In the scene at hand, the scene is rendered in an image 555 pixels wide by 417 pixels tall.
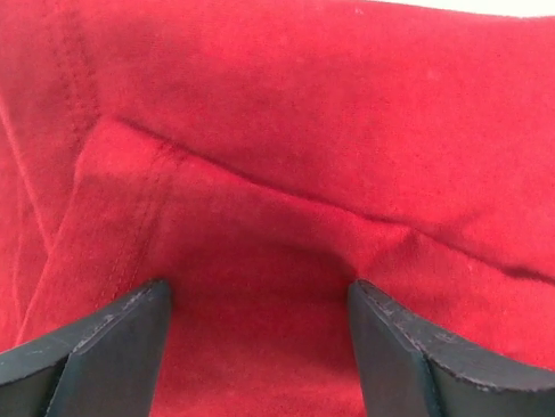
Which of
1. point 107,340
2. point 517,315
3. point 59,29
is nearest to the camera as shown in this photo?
point 107,340

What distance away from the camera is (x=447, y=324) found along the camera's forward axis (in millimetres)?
148

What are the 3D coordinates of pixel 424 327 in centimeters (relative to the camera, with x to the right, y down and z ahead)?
(3.3, 2.6, 9.7)

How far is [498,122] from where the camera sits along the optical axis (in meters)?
0.141

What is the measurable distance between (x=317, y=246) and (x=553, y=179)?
0.264 ft

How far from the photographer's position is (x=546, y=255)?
0.494 feet

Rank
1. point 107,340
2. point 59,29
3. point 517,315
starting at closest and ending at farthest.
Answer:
point 107,340, point 59,29, point 517,315

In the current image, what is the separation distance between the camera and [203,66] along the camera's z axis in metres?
0.130

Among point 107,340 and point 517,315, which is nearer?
point 107,340

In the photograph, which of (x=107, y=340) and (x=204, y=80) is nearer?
(x=107, y=340)

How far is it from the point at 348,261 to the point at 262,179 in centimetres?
3.8

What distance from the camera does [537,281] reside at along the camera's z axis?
0.153 meters

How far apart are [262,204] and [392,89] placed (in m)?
0.052

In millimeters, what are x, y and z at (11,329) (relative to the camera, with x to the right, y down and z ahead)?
(-88, 40, 142)

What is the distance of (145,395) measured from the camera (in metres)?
0.126

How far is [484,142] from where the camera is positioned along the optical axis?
142 millimetres

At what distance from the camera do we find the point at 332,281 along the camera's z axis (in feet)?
0.482

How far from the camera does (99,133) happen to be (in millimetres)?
133

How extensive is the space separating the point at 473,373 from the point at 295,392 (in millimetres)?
88

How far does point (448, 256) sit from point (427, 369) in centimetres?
7.9

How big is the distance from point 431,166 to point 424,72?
0.028 meters

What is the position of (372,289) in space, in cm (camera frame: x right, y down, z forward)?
(2.8, 2.4, 12.9)

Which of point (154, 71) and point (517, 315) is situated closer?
point (154, 71)
